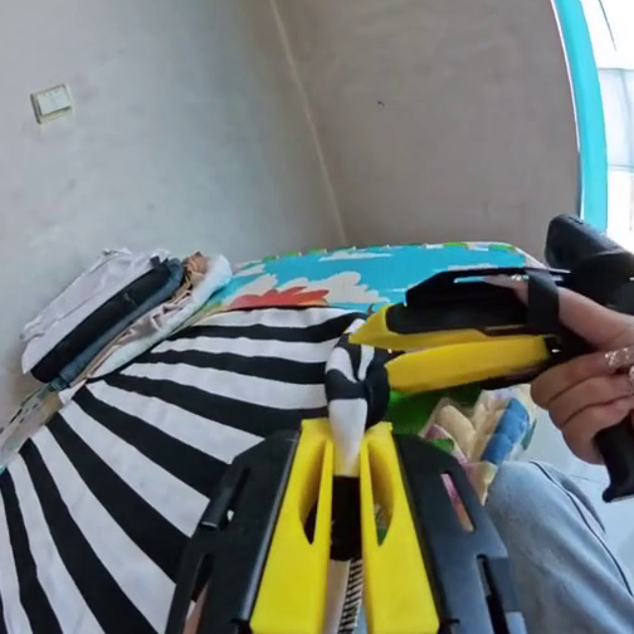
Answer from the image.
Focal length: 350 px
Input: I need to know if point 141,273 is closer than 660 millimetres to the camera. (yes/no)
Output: No
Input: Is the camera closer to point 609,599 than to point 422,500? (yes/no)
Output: No
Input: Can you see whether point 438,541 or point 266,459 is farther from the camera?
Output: Point 266,459
